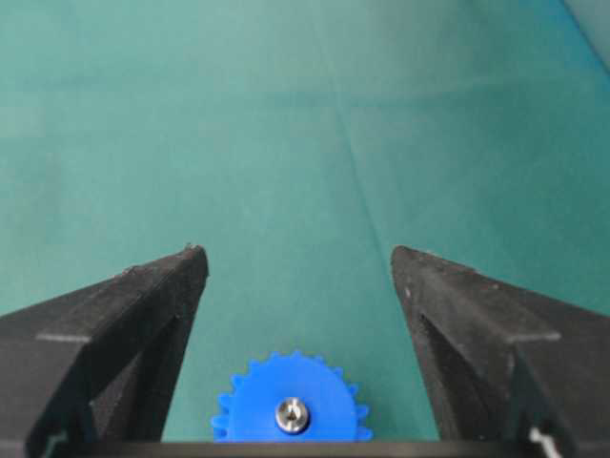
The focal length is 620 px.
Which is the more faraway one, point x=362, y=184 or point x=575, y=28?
The more distant is point x=575, y=28.
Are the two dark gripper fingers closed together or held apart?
Held apart
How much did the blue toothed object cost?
Can't tell from a photo
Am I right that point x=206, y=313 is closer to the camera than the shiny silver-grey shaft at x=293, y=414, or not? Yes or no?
No
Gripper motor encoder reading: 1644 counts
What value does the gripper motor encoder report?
1644 counts
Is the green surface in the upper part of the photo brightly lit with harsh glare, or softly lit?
Softly lit
